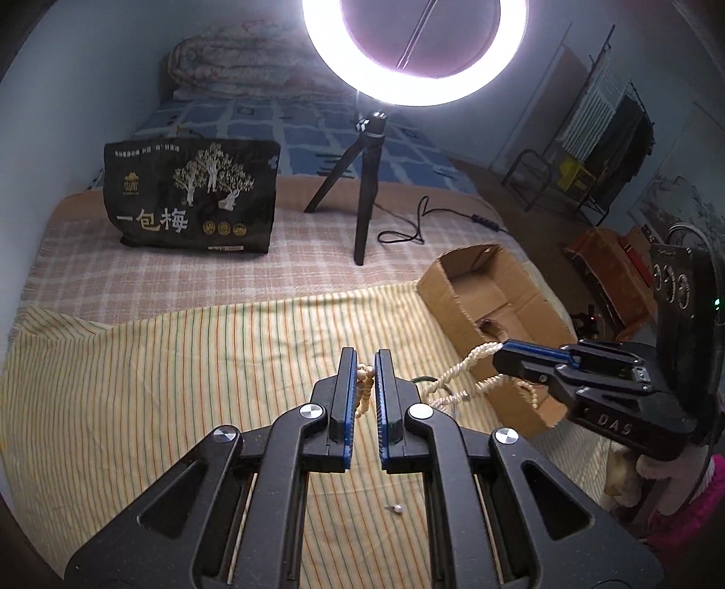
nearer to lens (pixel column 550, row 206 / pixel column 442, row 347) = Pixel column 442, row 347.
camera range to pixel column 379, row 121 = 0.290 m.
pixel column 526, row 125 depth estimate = 1.633 m.
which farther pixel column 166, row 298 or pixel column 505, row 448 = Pixel column 166, row 298.
